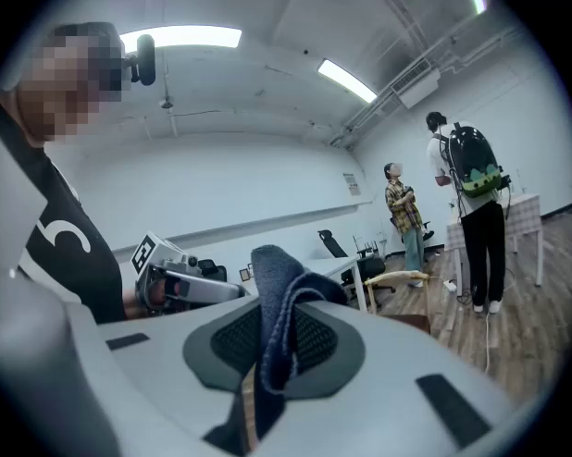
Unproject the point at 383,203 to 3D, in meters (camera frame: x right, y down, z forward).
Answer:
(2.424, -0.606, 3.064)

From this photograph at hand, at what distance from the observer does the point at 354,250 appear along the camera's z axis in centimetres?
269.0

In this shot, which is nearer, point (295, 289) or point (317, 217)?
point (295, 289)

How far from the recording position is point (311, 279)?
0.310 ft

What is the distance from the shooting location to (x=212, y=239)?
5.317 feet

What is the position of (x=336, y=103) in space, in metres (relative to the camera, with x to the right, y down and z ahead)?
(0.973, -2.365, 2.043)

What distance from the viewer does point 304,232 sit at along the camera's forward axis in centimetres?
226.5

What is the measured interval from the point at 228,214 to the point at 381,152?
365.2cm

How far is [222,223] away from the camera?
160.4cm

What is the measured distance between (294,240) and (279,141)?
72.11 inches

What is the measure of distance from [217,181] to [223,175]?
13.7 centimetres

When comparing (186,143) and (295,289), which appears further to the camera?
(186,143)

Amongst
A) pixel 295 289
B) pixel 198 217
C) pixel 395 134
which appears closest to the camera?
pixel 295 289

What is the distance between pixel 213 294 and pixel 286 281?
11.0 centimetres

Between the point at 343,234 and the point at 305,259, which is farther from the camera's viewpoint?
the point at 343,234

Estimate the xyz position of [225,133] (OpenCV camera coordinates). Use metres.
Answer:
(-0.964, -1.535, 1.884)

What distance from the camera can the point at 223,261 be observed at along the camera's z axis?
1.62 meters

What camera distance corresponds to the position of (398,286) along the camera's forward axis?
164.5 cm

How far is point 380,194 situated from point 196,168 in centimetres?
386.4

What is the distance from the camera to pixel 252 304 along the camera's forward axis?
3.14 inches

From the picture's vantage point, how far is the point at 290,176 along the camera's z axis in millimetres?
2232

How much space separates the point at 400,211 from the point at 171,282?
2.13m

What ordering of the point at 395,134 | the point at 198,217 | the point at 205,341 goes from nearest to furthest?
the point at 205,341 < the point at 198,217 < the point at 395,134
